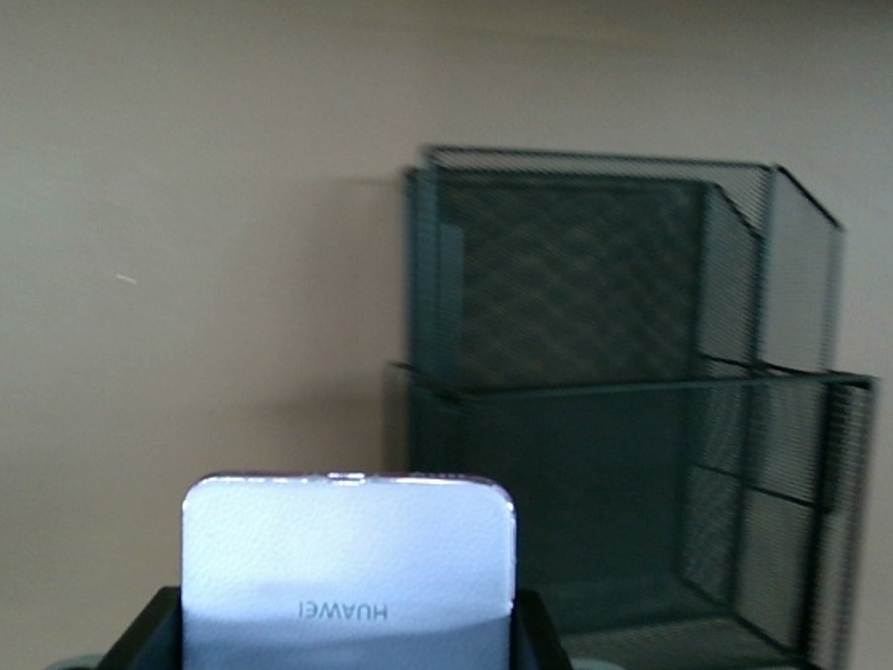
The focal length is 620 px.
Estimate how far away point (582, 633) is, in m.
0.447
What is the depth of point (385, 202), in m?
0.430
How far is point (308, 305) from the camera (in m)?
0.429
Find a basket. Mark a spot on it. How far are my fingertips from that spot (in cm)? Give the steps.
Where the fingertips would meet: pixel (354, 613), depth: about 16.4 cm
Basket: pixel (632, 483), depth: about 50.1 cm
Ahead = object depth - fingertip depth = 50.1 - 16.4 = 33.7 cm
Right of the fingertips: about 20.3 cm
Down from the fingertips: about 1.8 cm
Total distance = sqrt(ahead^2 + right^2 + down^2) = sqrt(33.7^2 + 20.3^2 + 1.8^2) = 39.4 cm
